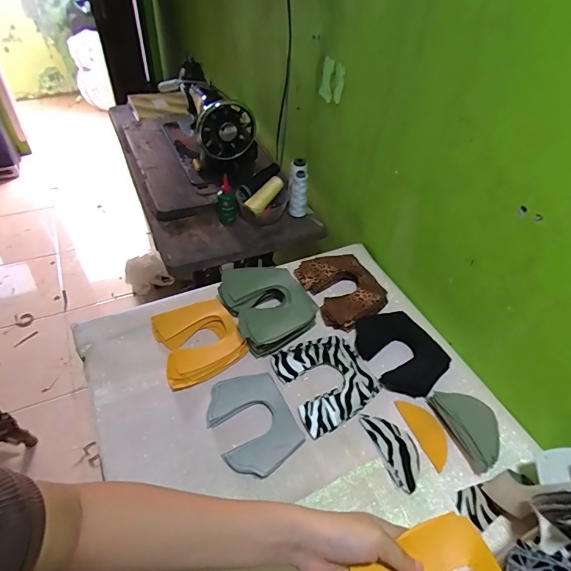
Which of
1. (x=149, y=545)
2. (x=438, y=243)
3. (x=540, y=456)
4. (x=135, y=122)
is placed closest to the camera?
(x=149, y=545)

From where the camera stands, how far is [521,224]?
1.768 ft

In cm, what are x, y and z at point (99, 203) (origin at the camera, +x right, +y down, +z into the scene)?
(-105.1, -46.3, 223.6)

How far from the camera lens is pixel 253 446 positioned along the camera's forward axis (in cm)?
57.2

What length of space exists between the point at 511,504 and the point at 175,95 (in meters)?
1.389

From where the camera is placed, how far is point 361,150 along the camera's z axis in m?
0.823

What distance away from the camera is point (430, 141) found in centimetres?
65.1

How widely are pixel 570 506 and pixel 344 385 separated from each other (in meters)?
0.321

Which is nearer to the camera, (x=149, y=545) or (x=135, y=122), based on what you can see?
(x=149, y=545)

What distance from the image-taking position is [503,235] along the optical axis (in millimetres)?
568

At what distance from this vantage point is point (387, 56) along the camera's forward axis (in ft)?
2.260

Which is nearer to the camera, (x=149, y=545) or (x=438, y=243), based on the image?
(x=149, y=545)

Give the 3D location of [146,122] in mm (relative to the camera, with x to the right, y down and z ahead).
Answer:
(-438, -511, 1246)

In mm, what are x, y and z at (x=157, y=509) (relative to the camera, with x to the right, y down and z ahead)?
(-108, 189, 336)

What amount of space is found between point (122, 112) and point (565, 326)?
1.333 metres

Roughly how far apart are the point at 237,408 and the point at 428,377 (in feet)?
1.048

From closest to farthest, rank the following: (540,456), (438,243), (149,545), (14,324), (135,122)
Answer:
(149,545) → (540,456) → (438,243) → (135,122) → (14,324)

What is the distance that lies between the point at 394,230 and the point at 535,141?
1.061ft

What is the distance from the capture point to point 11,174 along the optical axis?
2233mm

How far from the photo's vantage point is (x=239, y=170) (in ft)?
3.342

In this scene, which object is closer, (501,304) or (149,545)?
(149,545)

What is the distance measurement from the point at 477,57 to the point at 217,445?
653 millimetres

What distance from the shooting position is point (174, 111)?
4.216 feet
